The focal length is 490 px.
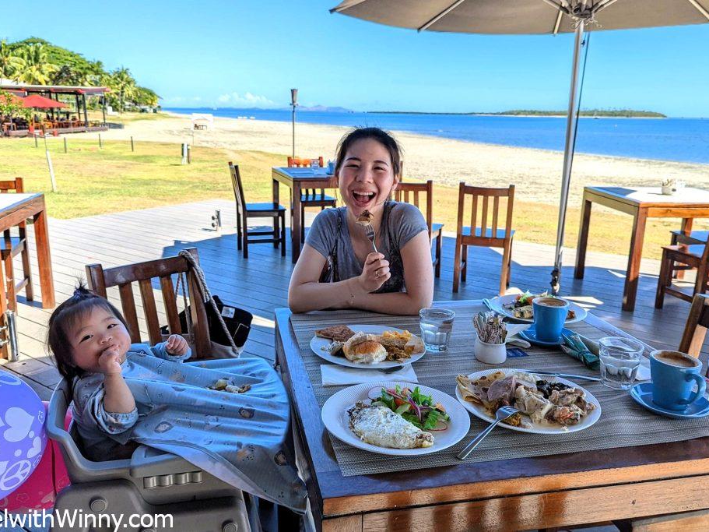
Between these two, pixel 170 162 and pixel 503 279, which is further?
pixel 170 162

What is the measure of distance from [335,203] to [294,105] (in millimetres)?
2372

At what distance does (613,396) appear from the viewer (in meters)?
1.13

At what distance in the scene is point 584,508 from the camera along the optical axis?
2.88 ft

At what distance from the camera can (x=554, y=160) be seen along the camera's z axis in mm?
22636

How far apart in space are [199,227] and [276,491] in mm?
5752

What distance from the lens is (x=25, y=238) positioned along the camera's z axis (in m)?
3.73

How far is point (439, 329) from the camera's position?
1.35 meters

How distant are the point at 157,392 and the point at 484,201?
11.8ft

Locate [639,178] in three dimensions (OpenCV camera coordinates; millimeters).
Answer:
(8842, -2708, 15558)

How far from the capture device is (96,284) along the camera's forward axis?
154 centimetres

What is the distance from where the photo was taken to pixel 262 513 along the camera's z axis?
5.50 feet

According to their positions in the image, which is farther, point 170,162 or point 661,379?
point 170,162

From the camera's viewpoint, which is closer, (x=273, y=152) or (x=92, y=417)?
(x=92, y=417)

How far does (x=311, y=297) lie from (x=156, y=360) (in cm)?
52

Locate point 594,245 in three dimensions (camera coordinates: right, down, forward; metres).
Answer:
(3.18, -0.27, 6.61)

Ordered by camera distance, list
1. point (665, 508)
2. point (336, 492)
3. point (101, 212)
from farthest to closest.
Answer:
point (101, 212) → point (665, 508) → point (336, 492)

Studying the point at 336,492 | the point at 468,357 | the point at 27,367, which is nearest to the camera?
the point at 336,492

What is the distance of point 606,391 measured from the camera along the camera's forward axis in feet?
3.77

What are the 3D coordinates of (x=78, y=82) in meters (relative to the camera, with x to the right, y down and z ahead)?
(-26.27, -17.39, 46.41)

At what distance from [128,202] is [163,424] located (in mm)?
8724

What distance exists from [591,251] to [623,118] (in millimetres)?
82530

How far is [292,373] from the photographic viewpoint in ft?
4.02
